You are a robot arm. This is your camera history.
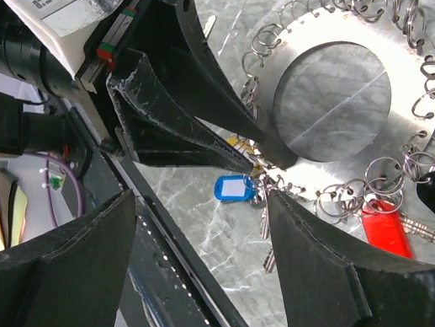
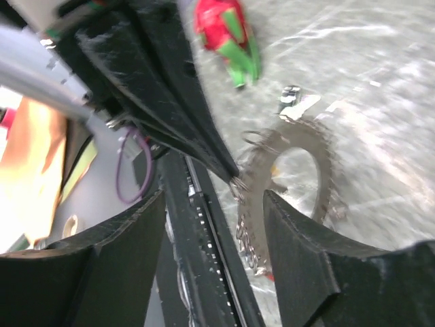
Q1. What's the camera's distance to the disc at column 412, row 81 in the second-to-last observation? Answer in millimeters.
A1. 201 millimetres

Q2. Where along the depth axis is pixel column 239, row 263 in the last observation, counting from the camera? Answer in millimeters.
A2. 347 millimetres

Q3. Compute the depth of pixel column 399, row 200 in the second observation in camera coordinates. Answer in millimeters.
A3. 263 millimetres

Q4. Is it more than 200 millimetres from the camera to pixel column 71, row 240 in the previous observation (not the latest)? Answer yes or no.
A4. no

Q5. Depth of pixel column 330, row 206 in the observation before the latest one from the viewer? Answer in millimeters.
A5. 234 millimetres

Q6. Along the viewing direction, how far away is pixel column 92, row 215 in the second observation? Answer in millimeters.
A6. 606 millimetres

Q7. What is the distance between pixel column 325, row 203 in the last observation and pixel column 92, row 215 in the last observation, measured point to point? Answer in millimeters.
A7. 517 millimetres

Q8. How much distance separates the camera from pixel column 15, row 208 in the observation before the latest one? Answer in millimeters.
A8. 715 millimetres

